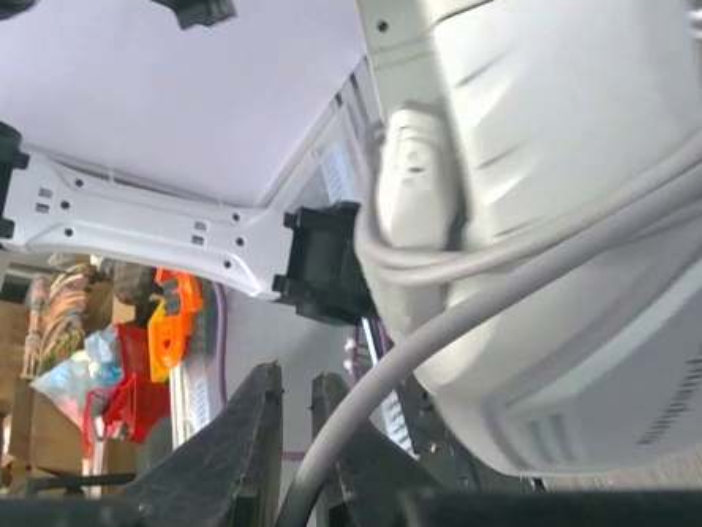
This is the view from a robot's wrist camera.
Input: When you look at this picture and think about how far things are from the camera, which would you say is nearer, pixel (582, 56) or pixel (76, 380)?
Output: pixel (582, 56)
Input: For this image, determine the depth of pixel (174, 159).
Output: approximately 833 mm
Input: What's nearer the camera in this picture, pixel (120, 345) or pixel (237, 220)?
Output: pixel (237, 220)
